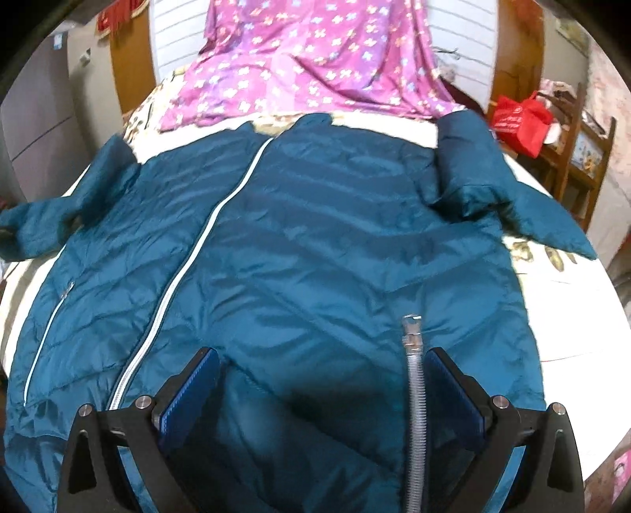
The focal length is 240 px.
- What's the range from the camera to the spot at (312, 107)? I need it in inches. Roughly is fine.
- 29 inches.
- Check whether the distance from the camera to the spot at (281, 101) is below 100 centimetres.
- Yes.
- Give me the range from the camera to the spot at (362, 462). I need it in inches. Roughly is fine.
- 4 inches.
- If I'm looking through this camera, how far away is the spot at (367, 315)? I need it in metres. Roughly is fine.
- 0.14 metres.
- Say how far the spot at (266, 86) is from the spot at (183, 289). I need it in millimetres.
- 828 millimetres.
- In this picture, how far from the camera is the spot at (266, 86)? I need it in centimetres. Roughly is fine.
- 63 centimetres.
